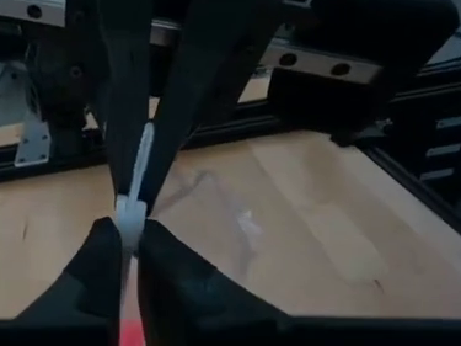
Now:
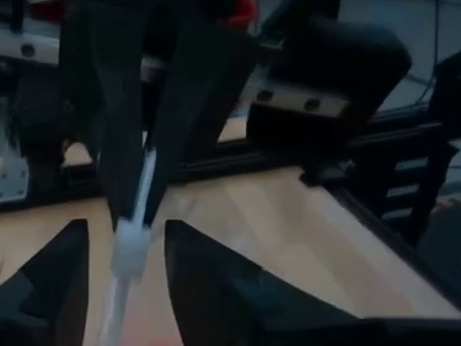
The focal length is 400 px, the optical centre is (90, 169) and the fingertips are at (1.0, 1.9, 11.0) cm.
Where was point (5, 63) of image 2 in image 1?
[19, 27]
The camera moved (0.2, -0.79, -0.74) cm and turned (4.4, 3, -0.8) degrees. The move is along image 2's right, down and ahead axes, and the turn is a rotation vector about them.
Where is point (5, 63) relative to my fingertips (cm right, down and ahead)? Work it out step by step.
Match in image 1: (19, 27)
Lens distortion: small
With the camera's turn undone = (19, 27) rotated by (-4.4, -3, 0.8) degrees = (1, 58)
Shift in y = 58 − 63 = -5 px, too small to triangulate
Depth by eye ≈ 18.3 cm
Right of the camera = (x − centre x) × depth ÷ focal length = (5 − 90) × 18.3 ÷ 400 = -3.9 cm
Down from the camera = (y − centre y) × depth ÷ focal length = (63 − 169) × 18.3 ÷ 400 = -4.8 cm
From the fingertips = (right, down, depth) − fingertips = (-3.9, -4.8, 18.3) − (1.0, 1.9, 11.0) = (-4.9, -6.7, 7.3) cm
Between the fingers? no
